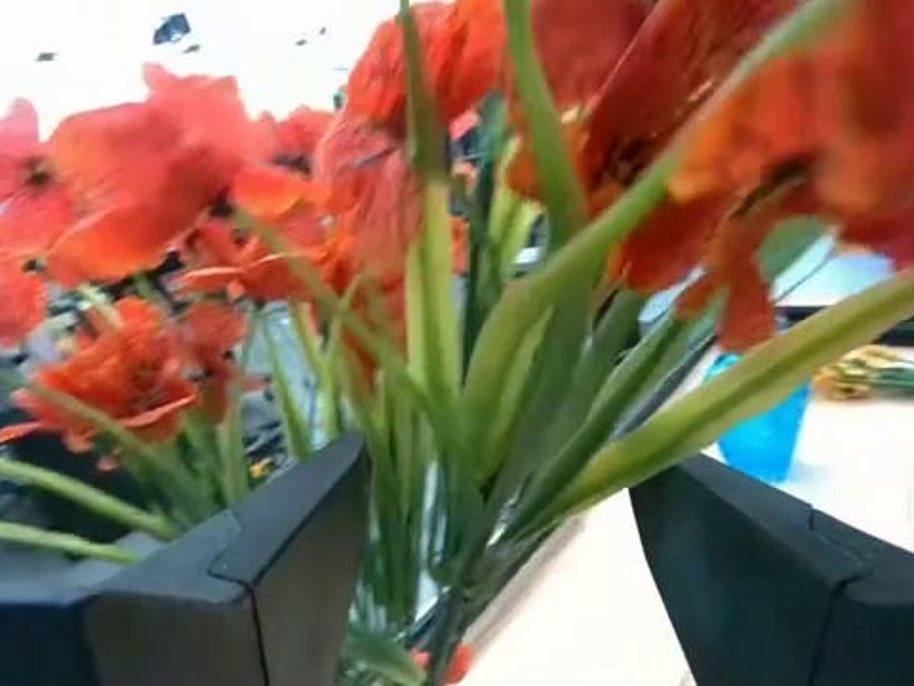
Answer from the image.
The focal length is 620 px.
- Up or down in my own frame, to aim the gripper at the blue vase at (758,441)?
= down
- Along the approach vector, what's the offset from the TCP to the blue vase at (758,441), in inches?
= 12.9
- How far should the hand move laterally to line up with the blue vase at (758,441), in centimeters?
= right: 23.2
